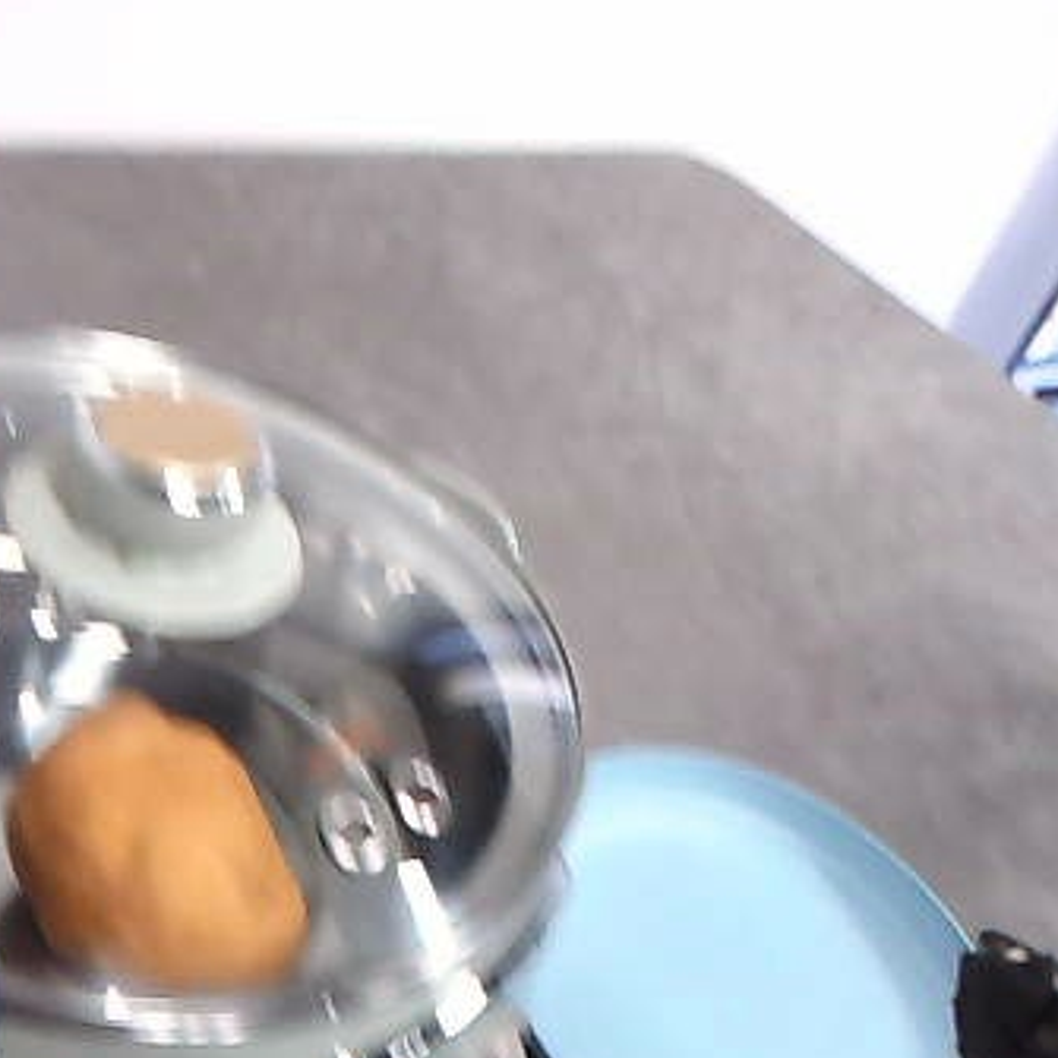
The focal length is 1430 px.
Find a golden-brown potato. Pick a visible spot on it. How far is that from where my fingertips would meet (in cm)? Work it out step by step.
Where the fingertips would meet: pixel (483, 986), depth ≈ 13.3 cm
Golden-brown potato: pixel (156, 841), depth ≈ 36.0 cm
Ahead = object depth - fingertip depth = 36.0 - 13.3 = 22.7 cm
Right of the fingertips ≈ -8.2 cm
Down from the fingertips ≈ 1.0 cm
Straight-line distance = sqrt(ahead^2 + right^2 + down^2) = sqrt(22.7^2 + (-8.2)^2 + 1.0^2) = 24.2 cm
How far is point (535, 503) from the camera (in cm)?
72.6
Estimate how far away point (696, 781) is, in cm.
58.4
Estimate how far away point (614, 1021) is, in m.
0.49
